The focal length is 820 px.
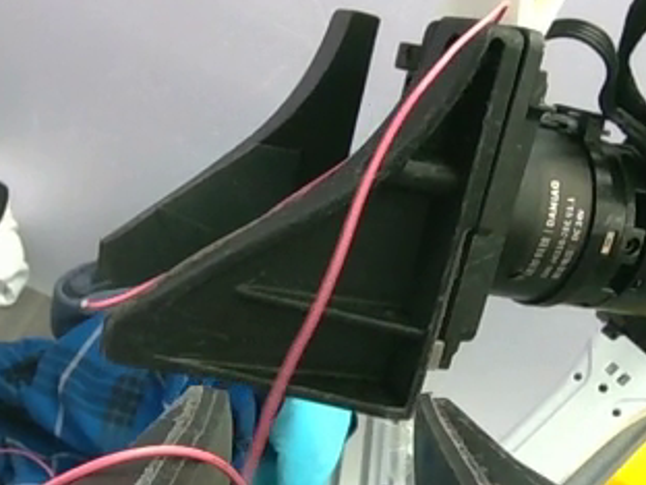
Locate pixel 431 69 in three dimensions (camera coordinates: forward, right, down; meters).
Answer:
(0.202, 0.027, -0.042)

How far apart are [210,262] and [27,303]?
2.027 feet

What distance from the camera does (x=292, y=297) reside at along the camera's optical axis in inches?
8.15

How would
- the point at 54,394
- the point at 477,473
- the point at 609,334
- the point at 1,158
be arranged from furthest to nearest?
the point at 1,158, the point at 54,394, the point at 609,334, the point at 477,473

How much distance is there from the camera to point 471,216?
200 millimetres

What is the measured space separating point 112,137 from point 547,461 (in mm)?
478

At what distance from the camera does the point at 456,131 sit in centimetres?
20.1

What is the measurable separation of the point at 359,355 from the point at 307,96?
0.317ft

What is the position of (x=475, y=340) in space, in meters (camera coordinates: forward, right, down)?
(0.830, 0.157, 0.102)

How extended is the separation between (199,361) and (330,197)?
0.176 feet

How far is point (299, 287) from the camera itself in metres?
0.208

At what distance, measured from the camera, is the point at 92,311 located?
628 millimetres

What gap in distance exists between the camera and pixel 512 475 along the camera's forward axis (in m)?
0.096

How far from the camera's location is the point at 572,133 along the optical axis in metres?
0.254

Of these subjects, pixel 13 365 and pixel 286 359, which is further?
pixel 13 365

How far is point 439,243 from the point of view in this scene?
0.670 feet

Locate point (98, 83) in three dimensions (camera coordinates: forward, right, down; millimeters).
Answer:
(738, -199, -140)

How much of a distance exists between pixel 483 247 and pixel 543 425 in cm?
36.5

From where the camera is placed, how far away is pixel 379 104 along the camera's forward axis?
715 millimetres

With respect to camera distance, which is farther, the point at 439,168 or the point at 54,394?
the point at 54,394

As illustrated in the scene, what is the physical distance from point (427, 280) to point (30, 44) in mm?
620

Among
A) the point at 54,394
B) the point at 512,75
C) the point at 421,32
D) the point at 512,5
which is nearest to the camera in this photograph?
the point at 512,75

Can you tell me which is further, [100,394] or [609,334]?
[100,394]
